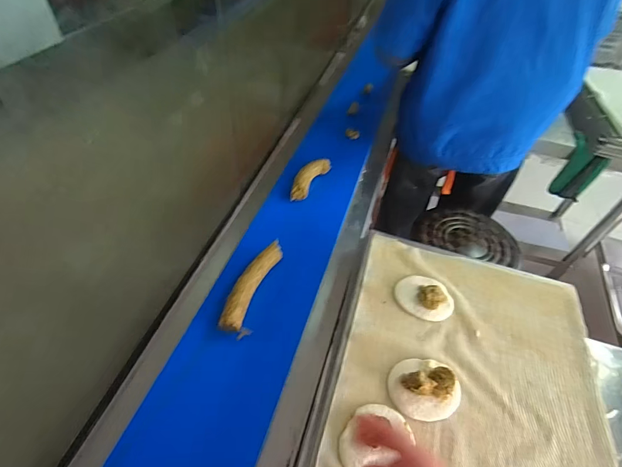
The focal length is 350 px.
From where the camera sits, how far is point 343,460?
1.457ft

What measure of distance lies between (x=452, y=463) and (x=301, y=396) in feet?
0.745

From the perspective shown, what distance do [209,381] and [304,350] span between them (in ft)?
0.539

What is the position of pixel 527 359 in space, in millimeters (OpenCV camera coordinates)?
(350, 203, 558)

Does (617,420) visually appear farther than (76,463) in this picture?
Yes

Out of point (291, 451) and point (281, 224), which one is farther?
point (281, 224)

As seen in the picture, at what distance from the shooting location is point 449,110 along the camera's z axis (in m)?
0.883

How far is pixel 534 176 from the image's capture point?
1.871 m

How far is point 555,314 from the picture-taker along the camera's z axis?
625 millimetres

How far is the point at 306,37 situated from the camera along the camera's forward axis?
2544mm

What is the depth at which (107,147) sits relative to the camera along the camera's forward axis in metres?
0.719

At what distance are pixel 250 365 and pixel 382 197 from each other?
2.889 feet

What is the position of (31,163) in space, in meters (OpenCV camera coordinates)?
(-0.465, -0.117, 0.574)

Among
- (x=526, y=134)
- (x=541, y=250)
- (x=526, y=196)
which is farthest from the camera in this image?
(x=526, y=196)

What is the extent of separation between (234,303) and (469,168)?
28.66 inches

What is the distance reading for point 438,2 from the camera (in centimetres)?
75.9

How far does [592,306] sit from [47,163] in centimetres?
200.8

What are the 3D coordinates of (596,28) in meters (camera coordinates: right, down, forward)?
(0.630, -0.453, 0.763)

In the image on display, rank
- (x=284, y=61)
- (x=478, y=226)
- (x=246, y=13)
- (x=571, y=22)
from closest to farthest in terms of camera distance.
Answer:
(x=571, y=22) < (x=478, y=226) < (x=246, y=13) < (x=284, y=61)

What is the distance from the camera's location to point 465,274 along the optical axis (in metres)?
0.664

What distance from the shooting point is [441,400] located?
49.6cm

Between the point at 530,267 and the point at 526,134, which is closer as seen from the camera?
the point at 526,134

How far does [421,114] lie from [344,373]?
70.6cm
